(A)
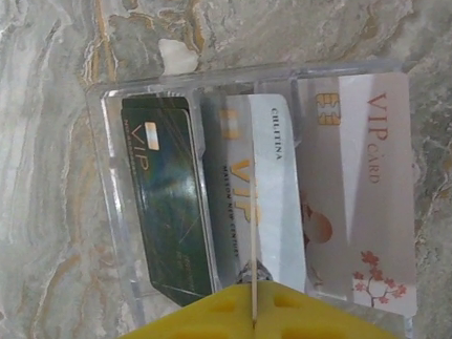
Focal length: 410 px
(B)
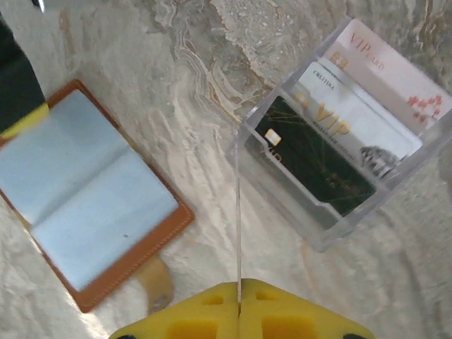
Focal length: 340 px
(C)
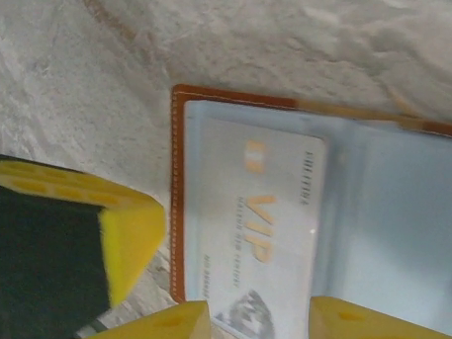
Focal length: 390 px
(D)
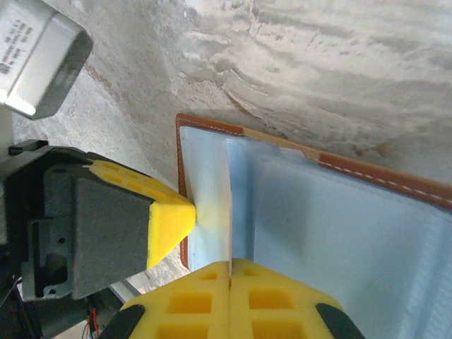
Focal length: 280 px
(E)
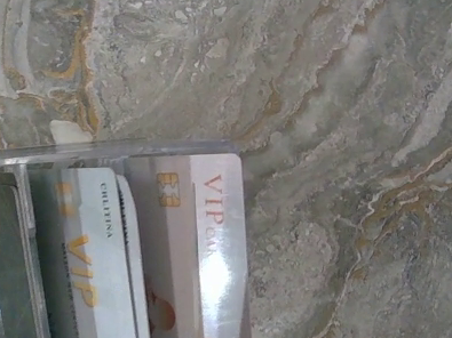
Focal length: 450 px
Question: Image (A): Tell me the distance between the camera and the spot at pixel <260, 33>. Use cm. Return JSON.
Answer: {"value_cm": 18.2}

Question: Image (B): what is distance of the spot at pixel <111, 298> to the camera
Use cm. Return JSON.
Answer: {"value_cm": 24.7}

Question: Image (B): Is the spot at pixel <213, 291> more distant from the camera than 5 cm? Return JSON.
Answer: {"value": true}

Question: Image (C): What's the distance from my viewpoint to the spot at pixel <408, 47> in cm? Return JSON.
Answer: {"value_cm": 10.5}

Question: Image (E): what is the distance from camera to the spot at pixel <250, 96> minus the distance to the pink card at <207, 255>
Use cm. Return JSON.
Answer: {"value_cm": 6.0}

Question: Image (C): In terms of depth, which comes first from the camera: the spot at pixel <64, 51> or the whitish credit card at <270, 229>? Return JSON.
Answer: {"value": "whitish credit card at <270, 229>"}

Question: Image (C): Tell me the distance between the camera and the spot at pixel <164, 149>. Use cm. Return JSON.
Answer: {"value_cm": 18.7}

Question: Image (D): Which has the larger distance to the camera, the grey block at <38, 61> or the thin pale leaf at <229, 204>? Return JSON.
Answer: {"value": "thin pale leaf"}

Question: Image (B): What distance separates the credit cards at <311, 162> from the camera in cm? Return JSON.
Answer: {"value_cm": 23.0}

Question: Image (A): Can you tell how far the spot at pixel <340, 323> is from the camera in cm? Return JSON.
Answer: {"value_cm": 7.0}

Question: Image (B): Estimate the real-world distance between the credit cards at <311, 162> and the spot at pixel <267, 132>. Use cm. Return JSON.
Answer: {"value_cm": 3.9}

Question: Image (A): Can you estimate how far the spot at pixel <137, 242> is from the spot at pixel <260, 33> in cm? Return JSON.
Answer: {"value_cm": 11.6}

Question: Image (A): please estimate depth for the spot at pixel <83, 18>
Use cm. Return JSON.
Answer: {"value_cm": 17.8}

